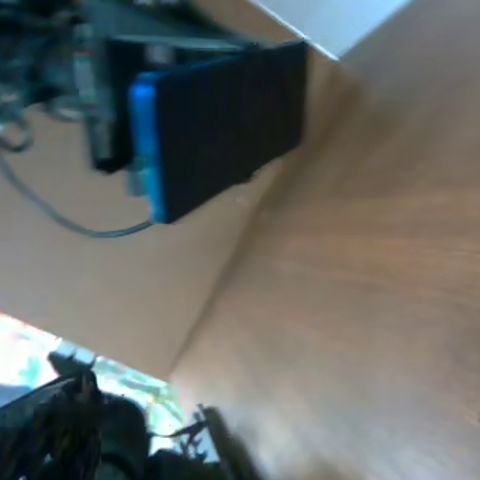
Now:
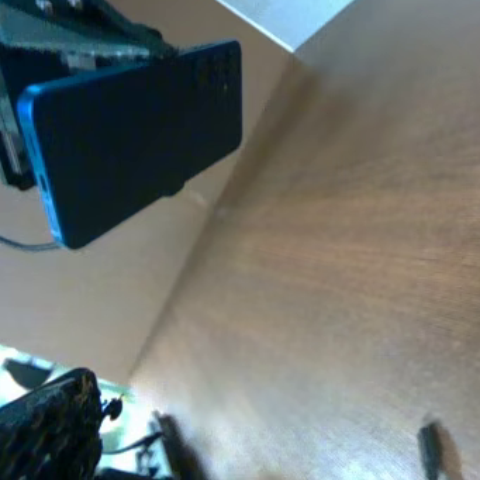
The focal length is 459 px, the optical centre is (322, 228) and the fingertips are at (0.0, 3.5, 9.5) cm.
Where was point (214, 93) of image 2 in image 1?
[296, 86]
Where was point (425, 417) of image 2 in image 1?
out of view
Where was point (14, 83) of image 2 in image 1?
[119, 73]
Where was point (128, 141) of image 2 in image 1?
[216, 126]
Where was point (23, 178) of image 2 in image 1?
[113, 161]
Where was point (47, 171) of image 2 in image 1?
[156, 147]
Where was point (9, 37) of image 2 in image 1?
[119, 31]
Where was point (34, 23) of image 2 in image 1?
[140, 18]
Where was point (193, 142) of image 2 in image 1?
[267, 133]
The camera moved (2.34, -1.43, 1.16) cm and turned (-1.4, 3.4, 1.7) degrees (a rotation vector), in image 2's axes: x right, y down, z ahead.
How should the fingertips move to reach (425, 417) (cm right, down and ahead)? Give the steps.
In image 1: out of view, so can't triangulate
Estimated depth: about 24.5 cm
Right of the camera = (x - centre x) * depth / focal length = (425 - 322) * 24.5 / 459 = 5.5 cm
Down from the camera = (y - centre y) * depth / focal length = (417 - 228) * 24.5 / 459 = 10.1 cm
From the fingertips = (right, down, depth) - fingertips = (5.5, 10.1, 24.5) - (0.0, 3.5, 9.5) = (5.5, 6.6, 15.0) cm
Between the fingers? no
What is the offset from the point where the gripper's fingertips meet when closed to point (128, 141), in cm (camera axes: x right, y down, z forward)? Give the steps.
In image 1: (216, 126)
Lens distortion: small
Without the rotation = (216, 126) rotated by (1.4, -3.4, -1.7) degrees = (183, 116)
Shift in x = 183 - 128 = 55 px
Pixels from centre = 183 - 322 = -139 px
Depth = (focal length * move right - pixels from centre * move ahead) / shift = (459 * 2.34 - (-139) * 1.16) / 55 = (1074.06 - (-161.24)) / 55 = 1235.3 / 55 = 22.5 cm
Right of the camera = (x - centre x) * depth / focal length = (128 - 322) * 22.5 / 459 = -9.5 cm
Down from the camera = (y - centre y) * depth / focal length = (141 - 228) * 22.5 / 459 = -4.3 cm
From the fingertips = (right, down, depth) - fingertips = (-9.5, -4.3, 22.5) - (0.0, 3.5, 9.5) = (-9.5, -7.8, 13.0) cm
Between the fingers? no
